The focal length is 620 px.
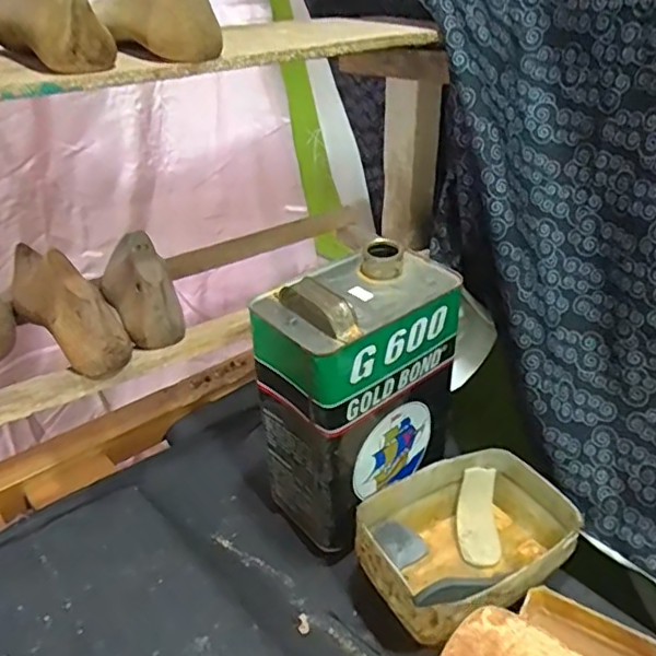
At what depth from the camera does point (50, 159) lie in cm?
95.7

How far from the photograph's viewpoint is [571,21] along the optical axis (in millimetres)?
599

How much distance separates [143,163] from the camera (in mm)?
1057

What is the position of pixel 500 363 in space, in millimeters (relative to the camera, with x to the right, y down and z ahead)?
(210, 43, 756)

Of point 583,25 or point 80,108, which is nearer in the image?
point 583,25

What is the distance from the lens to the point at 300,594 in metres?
0.594

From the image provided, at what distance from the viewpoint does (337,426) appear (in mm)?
498

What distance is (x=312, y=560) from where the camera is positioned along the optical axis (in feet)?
1.997

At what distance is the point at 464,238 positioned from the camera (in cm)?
68.9

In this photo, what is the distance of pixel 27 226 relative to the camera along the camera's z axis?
94.9 cm

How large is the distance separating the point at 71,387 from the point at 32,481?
0.658 feet

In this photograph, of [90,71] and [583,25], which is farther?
[583,25]

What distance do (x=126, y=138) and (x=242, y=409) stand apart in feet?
1.819

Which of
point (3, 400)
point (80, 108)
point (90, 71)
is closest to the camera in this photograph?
point (90, 71)

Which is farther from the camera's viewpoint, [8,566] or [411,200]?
[411,200]

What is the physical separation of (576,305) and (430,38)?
0.998 feet

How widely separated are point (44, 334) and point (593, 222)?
0.835m

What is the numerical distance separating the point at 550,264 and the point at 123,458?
1.707 feet

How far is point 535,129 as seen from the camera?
64.0 centimetres

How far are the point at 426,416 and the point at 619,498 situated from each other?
23.3 centimetres

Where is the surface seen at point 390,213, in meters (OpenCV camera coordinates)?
(0.081, -0.148, 0.803)

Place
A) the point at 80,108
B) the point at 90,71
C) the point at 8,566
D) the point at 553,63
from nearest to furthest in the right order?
the point at 90,71, the point at 8,566, the point at 553,63, the point at 80,108

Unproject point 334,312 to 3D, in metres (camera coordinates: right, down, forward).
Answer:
(0.005, -0.012, 0.471)
